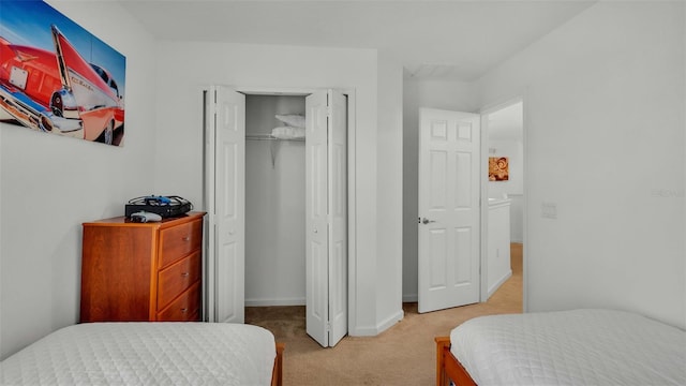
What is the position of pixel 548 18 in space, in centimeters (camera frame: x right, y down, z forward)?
(146, -124, 225)

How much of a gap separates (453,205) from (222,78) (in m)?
2.54

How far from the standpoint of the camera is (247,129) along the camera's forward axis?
3.31m

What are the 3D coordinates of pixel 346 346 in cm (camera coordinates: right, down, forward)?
(3, 122, 252)

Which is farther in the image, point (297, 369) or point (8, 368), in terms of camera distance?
point (297, 369)

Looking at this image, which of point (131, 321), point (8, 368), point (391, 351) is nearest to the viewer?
point (8, 368)

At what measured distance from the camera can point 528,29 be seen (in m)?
2.41

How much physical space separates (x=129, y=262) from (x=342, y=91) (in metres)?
1.96

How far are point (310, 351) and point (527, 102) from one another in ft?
8.94

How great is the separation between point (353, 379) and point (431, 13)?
2528 millimetres

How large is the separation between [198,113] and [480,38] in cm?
238

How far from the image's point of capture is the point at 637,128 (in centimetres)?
184

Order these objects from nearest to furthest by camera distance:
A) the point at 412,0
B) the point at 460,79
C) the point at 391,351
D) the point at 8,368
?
the point at 8,368 < the point at 412,0 < the point at 391,351 < the point at 460,79

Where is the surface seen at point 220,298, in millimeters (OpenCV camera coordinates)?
(-961, 827, 2480)

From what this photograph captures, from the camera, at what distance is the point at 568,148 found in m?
2.31

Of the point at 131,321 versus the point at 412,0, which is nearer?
the point at 131,321

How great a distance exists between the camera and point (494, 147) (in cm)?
744

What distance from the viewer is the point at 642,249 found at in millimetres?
1815

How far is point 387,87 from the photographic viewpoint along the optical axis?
9.55ft

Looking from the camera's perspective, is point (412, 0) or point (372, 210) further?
point (372, 210)

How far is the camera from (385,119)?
288 centimetres

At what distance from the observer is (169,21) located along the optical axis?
7.58ft

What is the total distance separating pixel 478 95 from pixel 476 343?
286 cm
